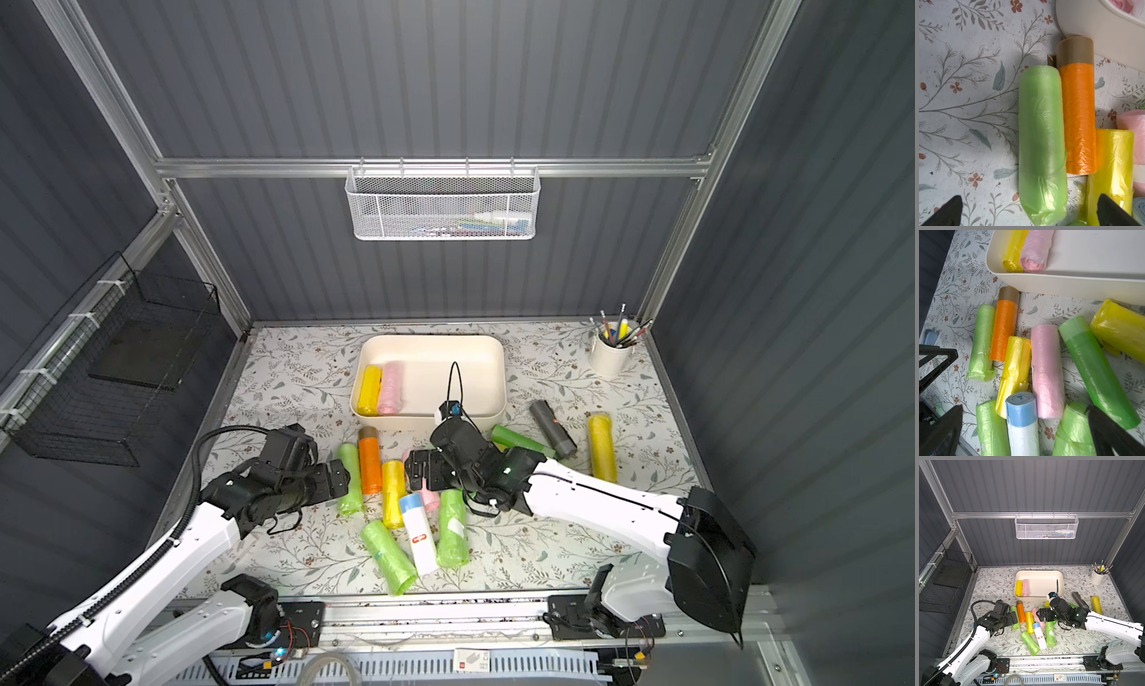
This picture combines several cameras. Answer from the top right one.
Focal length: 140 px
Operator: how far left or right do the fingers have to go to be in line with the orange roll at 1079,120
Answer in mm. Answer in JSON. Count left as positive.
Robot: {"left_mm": -56}
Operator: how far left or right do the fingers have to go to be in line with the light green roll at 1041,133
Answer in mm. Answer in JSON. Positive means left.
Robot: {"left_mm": -12}
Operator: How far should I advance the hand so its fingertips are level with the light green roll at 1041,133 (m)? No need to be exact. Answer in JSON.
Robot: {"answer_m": 0.05}
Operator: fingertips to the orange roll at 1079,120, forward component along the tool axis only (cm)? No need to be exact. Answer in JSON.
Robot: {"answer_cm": 8}
